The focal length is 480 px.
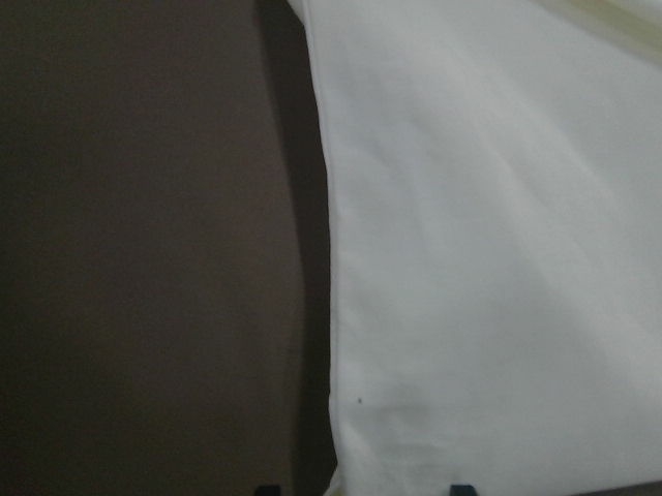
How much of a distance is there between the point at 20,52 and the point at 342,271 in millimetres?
144

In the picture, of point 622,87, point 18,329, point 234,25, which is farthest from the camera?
point 622,87

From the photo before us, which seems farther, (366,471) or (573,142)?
(573,142)

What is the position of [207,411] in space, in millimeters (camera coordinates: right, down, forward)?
(-43, 55, 165)

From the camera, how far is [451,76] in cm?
20.2

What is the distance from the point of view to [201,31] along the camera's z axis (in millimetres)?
189

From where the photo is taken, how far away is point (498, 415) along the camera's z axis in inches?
7.13

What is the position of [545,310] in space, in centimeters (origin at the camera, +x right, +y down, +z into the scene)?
(8.5, 2.4, 19.1)

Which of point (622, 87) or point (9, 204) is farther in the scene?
point (622, 87)

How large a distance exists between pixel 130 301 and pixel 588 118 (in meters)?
0.201

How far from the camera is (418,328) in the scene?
7.15 inches

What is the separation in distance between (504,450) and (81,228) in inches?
6.83

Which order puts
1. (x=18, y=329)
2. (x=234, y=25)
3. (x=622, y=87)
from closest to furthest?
(x=18, y=329) → (x=234, y=25) → (x=622, y=87)

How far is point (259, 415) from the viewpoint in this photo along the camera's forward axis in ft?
0.549

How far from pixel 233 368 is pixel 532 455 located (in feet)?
0.381

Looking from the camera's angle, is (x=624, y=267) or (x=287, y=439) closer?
(x=287, y=439)

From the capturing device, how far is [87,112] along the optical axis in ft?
0.579

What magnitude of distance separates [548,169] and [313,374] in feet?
0.425

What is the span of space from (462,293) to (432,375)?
33 millimetres

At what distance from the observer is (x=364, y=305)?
7.09 inches

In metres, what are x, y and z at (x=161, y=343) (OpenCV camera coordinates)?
(-0.059, 0.032, 0.167)

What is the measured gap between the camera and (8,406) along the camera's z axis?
156 mm

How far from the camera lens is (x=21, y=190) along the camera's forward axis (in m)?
0.168
